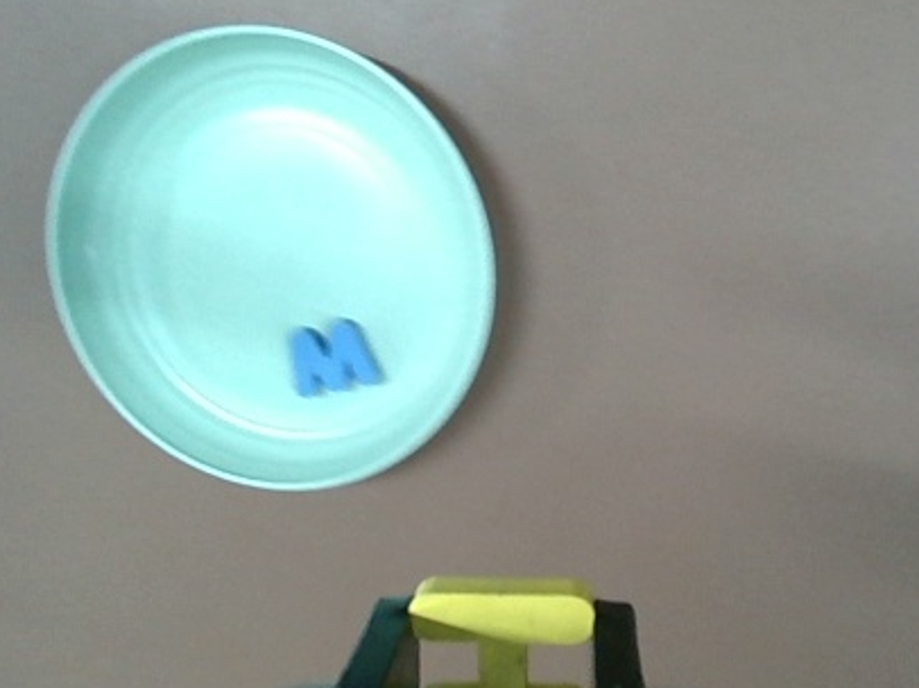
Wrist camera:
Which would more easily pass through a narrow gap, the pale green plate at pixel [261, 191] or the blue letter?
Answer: The blue letter
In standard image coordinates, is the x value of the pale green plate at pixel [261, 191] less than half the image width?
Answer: Yes
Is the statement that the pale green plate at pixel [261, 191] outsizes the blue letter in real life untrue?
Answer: No
